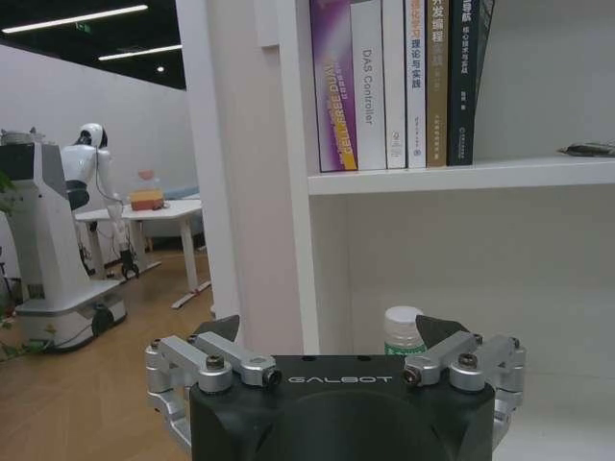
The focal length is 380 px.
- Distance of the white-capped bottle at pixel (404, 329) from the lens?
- Roughly 37.0 cm
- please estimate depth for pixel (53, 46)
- Roughly 536.1 cm
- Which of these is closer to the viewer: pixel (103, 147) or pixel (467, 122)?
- Pixel (467, 122)
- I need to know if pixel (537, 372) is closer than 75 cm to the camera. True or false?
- True
